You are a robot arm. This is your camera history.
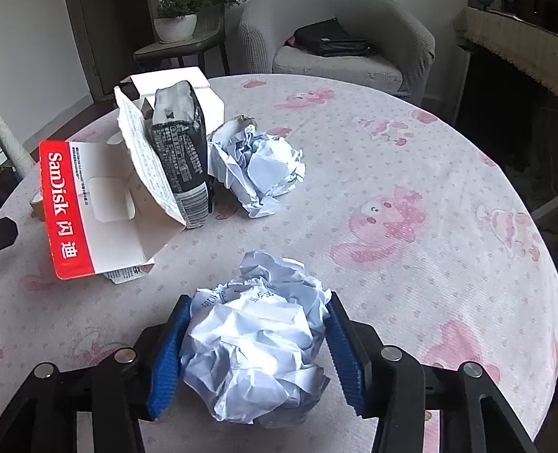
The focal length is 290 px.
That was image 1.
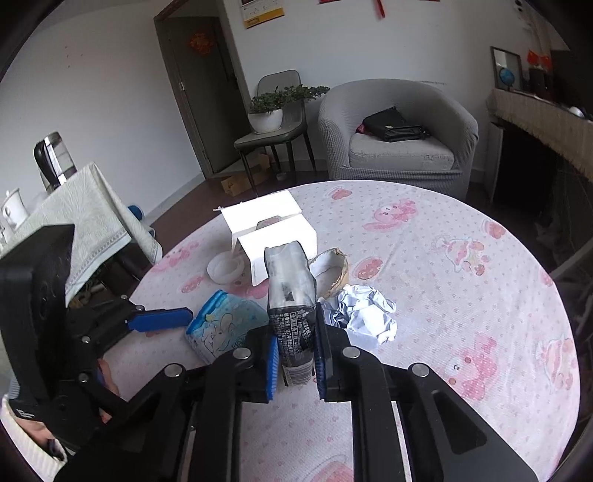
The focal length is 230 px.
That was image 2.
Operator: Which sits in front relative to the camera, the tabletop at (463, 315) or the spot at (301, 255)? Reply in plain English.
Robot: Of the tabletop at (463, 315) and the spot at (301, 255), nearest the camera position is the spot at (301, 255).
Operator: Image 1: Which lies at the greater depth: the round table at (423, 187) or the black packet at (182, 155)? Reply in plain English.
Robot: Comparing how far the round table at (423, 187) and the black packet at (182, 155) are from the camera, the farther is the round table.
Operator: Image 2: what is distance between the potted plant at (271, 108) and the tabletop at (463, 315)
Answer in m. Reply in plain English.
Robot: Taking depth into account, the potted plant at (271, 108) and the tabletop at (463, 315) are 1.303 metres apart.
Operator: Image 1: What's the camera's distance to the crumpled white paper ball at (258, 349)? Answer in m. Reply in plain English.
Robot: Along the camera's viewing axis, the crumpled white paper ball at (258, 349) is 0.088 metres out.
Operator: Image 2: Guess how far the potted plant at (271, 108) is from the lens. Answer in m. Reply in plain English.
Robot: The potted plant at (271, 108) sits 1.092 metres from the camera.
